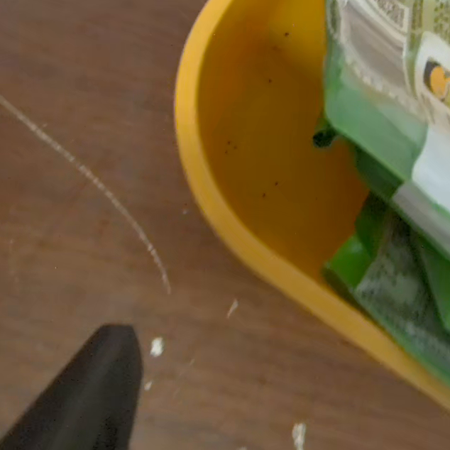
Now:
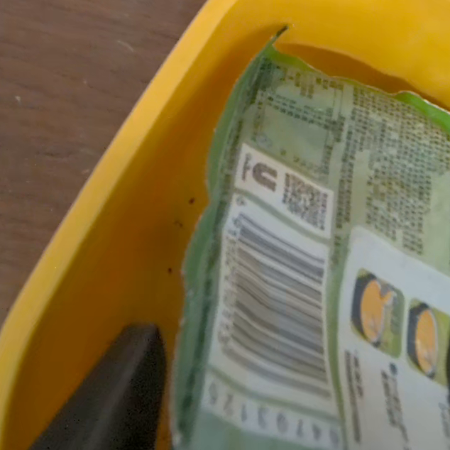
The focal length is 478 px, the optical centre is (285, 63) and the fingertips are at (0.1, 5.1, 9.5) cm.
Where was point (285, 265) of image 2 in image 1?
[378, 35]
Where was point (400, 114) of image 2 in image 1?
out of view
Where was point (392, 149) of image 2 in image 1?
out of view
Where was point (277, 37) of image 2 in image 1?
out of view
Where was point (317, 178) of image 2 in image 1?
out of view
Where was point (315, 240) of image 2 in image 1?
[396, 31]
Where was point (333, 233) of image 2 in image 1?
[409, 31]
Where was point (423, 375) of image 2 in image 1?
out of view
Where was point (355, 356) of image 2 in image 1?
[427, 98]
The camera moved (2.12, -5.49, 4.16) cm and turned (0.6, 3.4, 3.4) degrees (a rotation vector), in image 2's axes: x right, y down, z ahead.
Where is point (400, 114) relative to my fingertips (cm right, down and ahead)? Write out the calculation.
In image 1: out of view, so can't triangulate
Depth: about 16.0 cm
Right of the camera = (x - centre x) * depth / focal length = (400 - 285) * 16.0 / 478 = 3.8 cm
Down from the camera = (y - centre y) * depth / focal length = (114 - 63) * 16.0 / 478 = 1.7 cm
Offset = (right, down, depth) - fingertips = (3.8, 1.7, 16.0) - (0.1, 5.1, 9.5) = (3.7, -3.4, 6.5) cm
Between the fingers? no
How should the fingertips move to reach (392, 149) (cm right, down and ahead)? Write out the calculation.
In image 1: out of view, so can't triangulate
Depth: about 15.1 cm
Right of the camera: about 3.4 cm
Down from the camera: about 2.5 cm
Offset = (right, down, depth) - fingertips = (3.4, 2.5, 15.1) - (0.1, 5.1, 9.5) = (3.3, -2.6, 5.6) cm
Between the fingers? no
